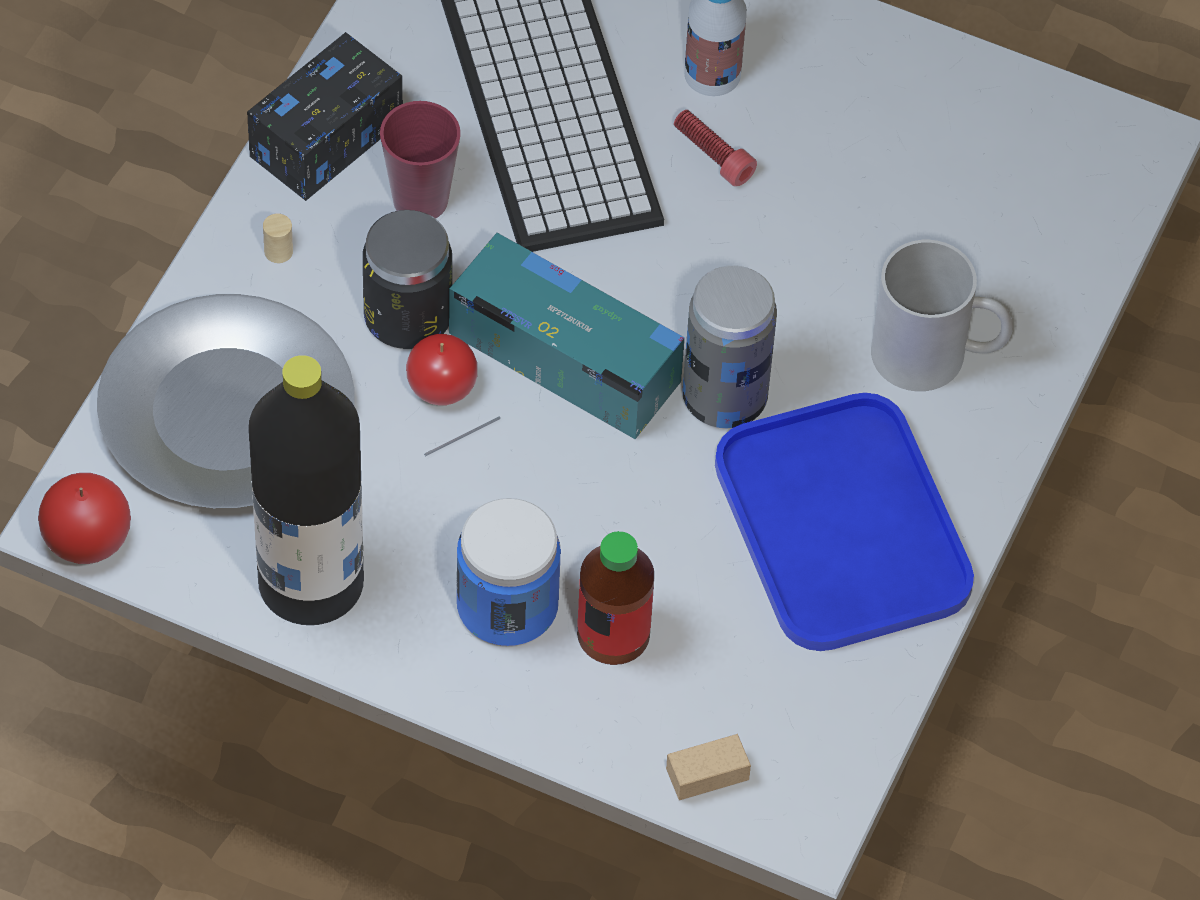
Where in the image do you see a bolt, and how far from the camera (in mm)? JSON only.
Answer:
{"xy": [717, 149], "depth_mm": 4045}

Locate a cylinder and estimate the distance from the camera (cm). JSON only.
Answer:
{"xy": [278, 238], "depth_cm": 395.9}

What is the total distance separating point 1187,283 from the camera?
4846mm

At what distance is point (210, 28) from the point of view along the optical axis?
4992mm

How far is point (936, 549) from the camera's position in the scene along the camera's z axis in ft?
12.625

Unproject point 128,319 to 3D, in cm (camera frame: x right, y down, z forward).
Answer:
(-49.1, -13.6, 478.1)

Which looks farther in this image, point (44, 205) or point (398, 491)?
point (44, 205)

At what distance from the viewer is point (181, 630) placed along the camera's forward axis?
3.798m

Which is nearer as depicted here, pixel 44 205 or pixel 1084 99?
pixel 1084 99

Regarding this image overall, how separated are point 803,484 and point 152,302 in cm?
58.6

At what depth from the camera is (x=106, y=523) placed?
377.1 cm

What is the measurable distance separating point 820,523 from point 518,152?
452 millimetres

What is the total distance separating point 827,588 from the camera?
3824 millimetres

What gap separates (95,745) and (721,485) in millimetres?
904

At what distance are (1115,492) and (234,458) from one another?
1.176 meters

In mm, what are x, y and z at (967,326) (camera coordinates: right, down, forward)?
(312, -105, 3895)

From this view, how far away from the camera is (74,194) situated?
486.6cm

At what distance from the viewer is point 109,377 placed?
12.797 feet

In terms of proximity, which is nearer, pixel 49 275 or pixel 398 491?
pixel 398 491
